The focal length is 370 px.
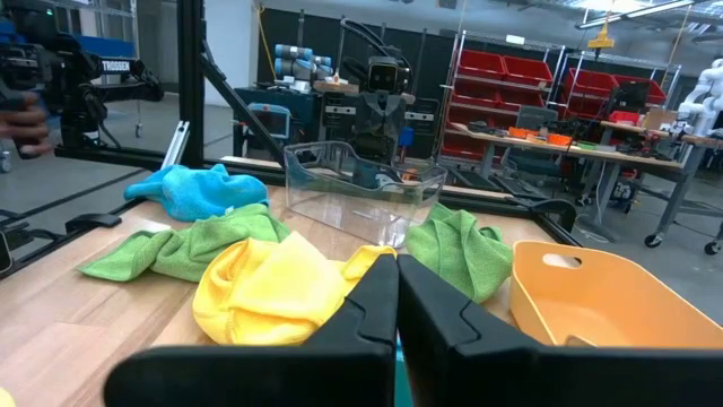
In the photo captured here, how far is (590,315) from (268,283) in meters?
0.38

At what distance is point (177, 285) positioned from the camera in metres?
0.39

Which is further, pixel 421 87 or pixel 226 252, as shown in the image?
pixel 421 87

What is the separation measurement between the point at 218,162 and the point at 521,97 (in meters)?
3.96

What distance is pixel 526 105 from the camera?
395.8 cm

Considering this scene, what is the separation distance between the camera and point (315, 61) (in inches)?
103.94

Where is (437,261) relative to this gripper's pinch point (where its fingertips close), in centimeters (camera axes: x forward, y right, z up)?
(34.9, 8.1, -5.3)

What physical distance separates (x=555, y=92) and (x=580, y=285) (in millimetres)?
4407

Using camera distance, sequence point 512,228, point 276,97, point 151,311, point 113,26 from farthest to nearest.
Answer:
1. point 113,26
2. point 276,97
3. point 512,228
4. point 151,311

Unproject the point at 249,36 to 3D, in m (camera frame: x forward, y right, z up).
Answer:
(4.479, -1.423, 2.067)

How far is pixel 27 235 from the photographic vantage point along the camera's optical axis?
41.4cm

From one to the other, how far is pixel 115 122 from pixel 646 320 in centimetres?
491.1

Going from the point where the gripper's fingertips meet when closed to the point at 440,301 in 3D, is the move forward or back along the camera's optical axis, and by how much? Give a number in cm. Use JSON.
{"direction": "back", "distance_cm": 3.5}

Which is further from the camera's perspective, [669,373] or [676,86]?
[676,86]

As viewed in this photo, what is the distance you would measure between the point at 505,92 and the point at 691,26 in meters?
2.38

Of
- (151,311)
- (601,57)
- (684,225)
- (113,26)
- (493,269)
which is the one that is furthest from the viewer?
(601,57)

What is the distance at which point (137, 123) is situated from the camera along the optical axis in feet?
13.49

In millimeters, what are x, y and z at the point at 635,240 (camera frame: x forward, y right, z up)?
(3091, 2313, -304)

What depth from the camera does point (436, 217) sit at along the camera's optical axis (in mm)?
534

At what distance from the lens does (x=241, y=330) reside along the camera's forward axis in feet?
1.03

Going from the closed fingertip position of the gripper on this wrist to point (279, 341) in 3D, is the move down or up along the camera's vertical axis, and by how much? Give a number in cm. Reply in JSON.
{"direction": "down", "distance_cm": 9.8}

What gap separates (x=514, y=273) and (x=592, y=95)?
448.8cm

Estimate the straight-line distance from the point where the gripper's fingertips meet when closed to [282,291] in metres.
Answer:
0.26

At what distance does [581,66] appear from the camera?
4.18 m

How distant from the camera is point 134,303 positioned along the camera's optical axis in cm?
35.4

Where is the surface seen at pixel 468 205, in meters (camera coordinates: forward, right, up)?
(0.755, 0.214, -0.001)

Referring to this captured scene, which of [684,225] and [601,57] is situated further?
[601,57]
